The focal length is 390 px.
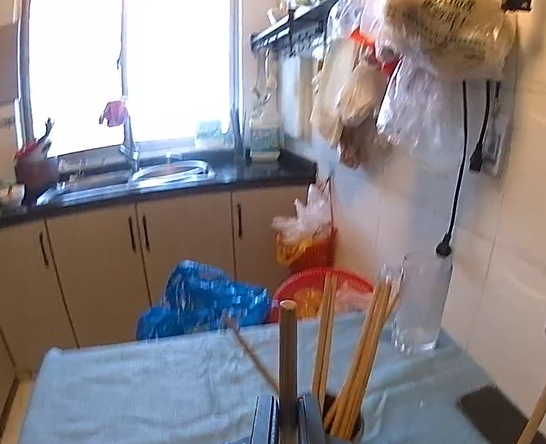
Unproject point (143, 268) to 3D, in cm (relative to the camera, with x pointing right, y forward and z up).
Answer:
(-50.9, 147.3, -16.7)

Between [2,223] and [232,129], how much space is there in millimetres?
1181

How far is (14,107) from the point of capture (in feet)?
5.255

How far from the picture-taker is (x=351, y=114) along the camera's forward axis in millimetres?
998

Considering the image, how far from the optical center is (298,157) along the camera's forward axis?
1716 millimetres

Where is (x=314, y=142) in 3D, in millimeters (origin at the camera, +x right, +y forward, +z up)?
(161, 1543, 322)

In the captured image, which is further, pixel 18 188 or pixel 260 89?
pixel 260 89

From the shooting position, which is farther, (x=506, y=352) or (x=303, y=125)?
(x=303, y=125)

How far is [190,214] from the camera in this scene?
4.850 ft

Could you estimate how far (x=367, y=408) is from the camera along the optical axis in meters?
0.464

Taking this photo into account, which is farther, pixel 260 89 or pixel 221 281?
pixel 260 89

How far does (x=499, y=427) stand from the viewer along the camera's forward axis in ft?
1.313

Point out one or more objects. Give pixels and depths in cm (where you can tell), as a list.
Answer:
- dark grey round holder (359, 431)
- bench (140, 423): 43.4 cm

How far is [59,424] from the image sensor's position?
0.416 metres

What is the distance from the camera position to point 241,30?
1.833 m

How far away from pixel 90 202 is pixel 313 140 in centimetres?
89.5

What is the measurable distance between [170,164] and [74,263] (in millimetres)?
674

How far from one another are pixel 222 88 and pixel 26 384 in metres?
1.745
